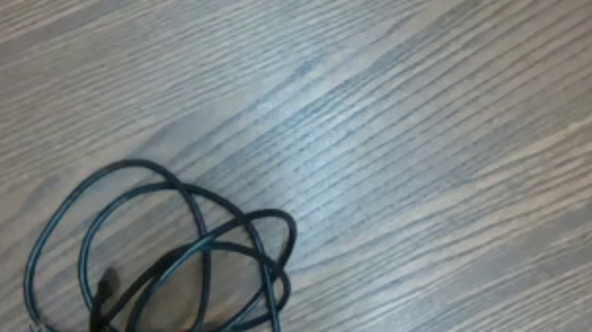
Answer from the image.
Input: distance from the spot at (147,100) to the spot at (208,36)? Give it in centimetres. Just the number.
Output: 5.8
Input: What's the 3D distance the spot at (51,221) to the spot at (135,247)? Give it in centimetres. Just the number.
Output: 5.4
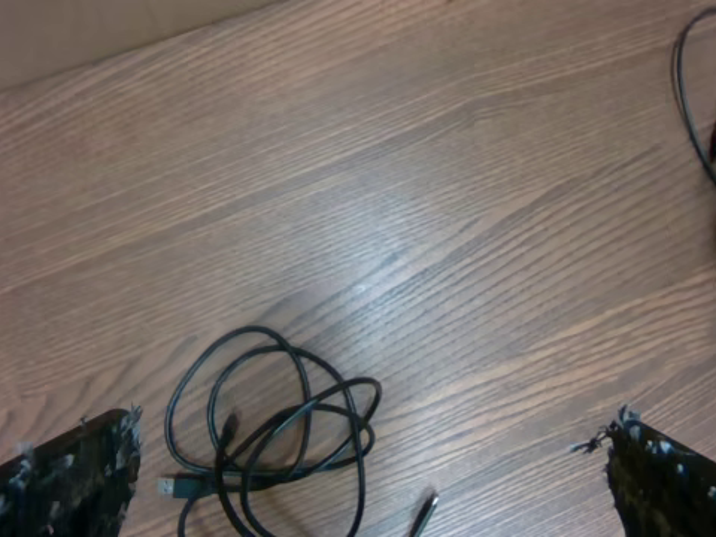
Input: distance from the spot at (179,103) to the spot at (151,194)? Give it in centimetres. Just the number.
Output: 8.5
Input: What's the 3D distance the spot at (576,306) to the spot at (288,105)? Give it in centimetres. Just the number.
Output: 30.8
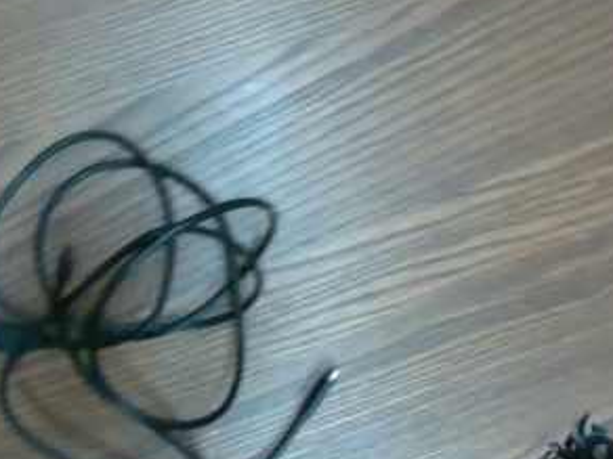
Input: distance from the spot at (540,80) to the spot at (276,78)? Give it in centimetres. Just the number.
Output: 16.8
Input: What's the 3D distance the spot at (120,269) to the spot at (68,82)? Give it in centimetres. Just the number.
Output: 11.4
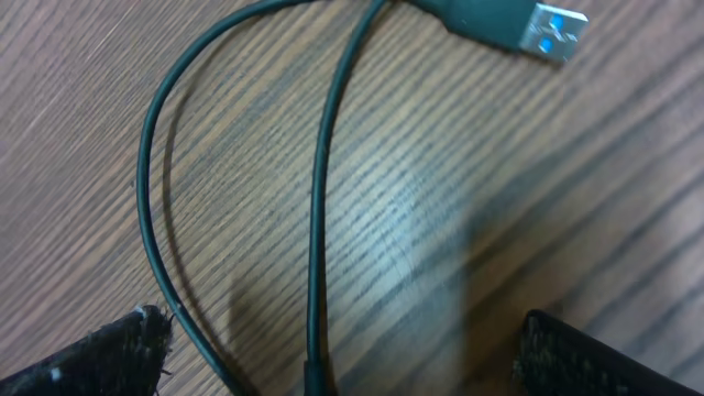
Input: distance from the spot at (453,297) to the spot at (597,362)? Give it in centimetres. Just the number.
Output: 4.1
Input: What's the 3D distance the spot at (508,237) to the spot at (259,252)? Give it in centimetres. Just the number.
Output: 8.2
